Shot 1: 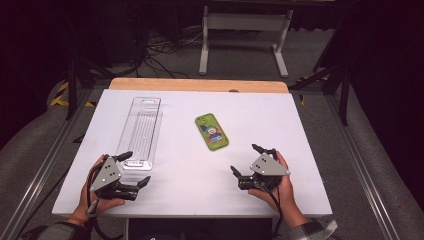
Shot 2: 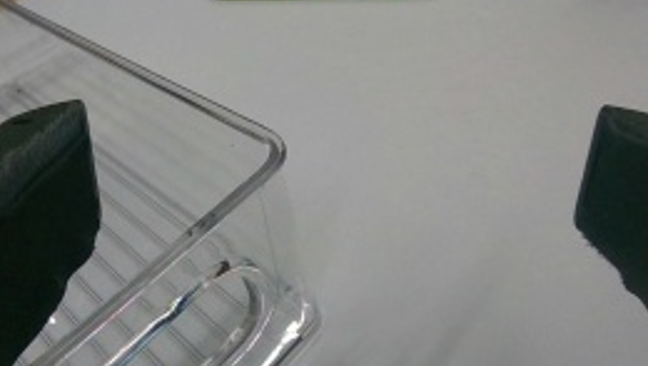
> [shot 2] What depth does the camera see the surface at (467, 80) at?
Around 0.248 metres.
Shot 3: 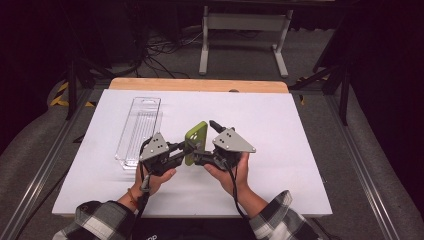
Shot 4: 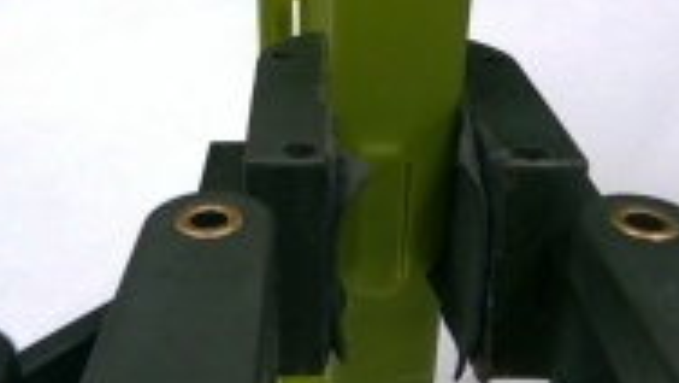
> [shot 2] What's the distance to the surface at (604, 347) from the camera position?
Close to 0.158 metres.
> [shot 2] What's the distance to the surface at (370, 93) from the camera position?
Depth: 0.252 metres.
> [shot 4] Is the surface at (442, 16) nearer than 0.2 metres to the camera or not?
Yes
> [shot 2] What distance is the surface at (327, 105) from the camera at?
I'd say 0.250 metres.
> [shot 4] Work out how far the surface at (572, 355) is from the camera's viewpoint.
It's about 0.082 metres away.
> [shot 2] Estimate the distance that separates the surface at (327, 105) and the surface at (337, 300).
It comes to 0.102 metres.
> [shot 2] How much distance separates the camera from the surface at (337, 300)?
0.181 metres from the camera.
